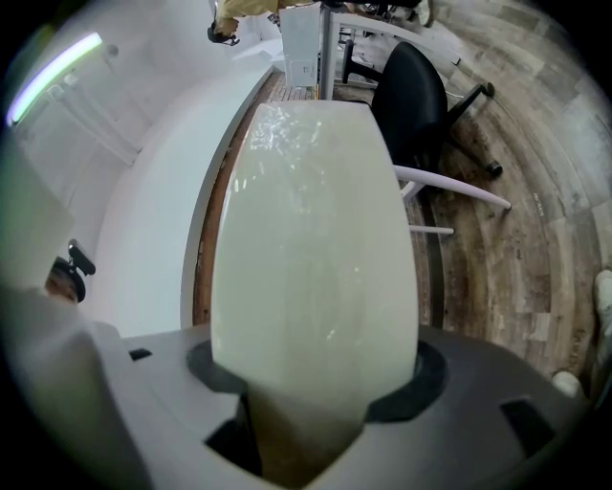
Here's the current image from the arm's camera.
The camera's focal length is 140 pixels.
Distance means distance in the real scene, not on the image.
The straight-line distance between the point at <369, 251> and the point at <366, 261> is 5 millimetres.
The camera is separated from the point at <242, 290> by 60 millimetres.
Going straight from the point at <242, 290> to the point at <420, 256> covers 927 millimetres.
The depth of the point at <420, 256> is 710 millimetres.
